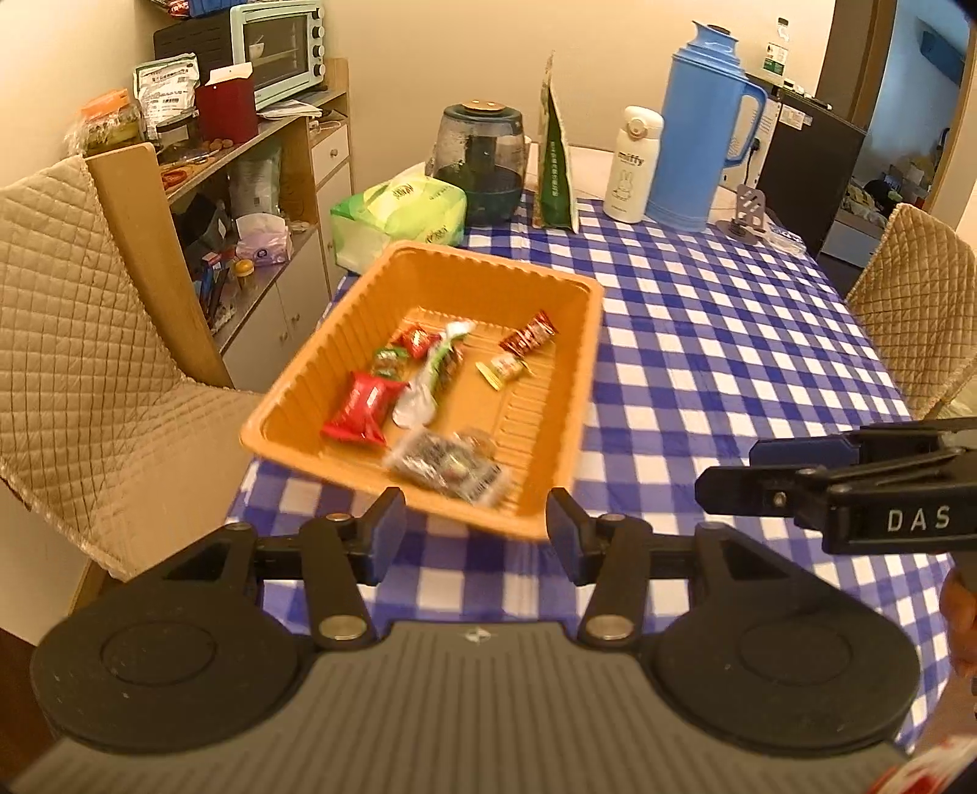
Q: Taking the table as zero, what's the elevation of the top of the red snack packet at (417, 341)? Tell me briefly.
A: Its top is 0.8 in up.
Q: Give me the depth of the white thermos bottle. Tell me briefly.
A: 22.7 in or so.
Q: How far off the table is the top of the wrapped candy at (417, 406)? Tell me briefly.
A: Its top is 1.1 in up.
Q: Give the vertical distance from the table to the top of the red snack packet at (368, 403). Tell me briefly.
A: It reaches 1.3 in.
